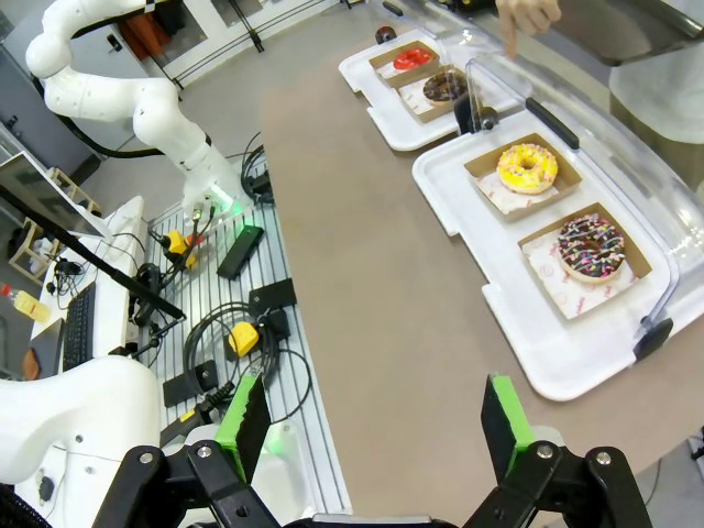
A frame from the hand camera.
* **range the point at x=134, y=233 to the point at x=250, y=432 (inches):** 47.7
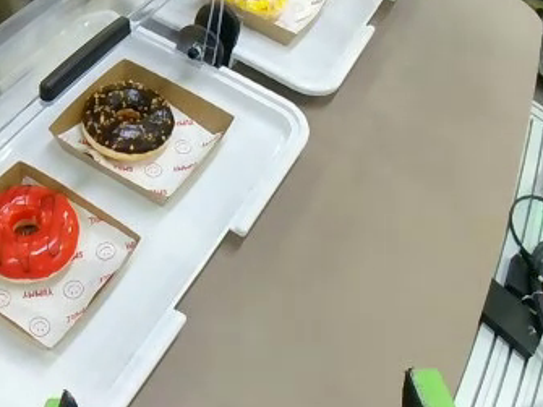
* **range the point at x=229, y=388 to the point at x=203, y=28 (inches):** 14.7
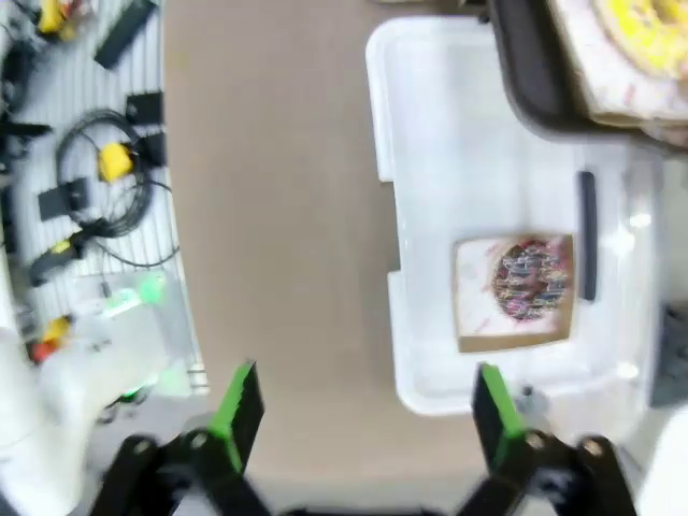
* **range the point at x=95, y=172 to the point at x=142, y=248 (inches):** 6.9
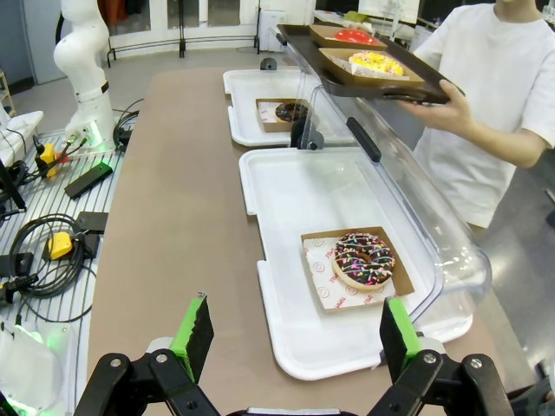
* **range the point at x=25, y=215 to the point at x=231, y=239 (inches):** 26.0
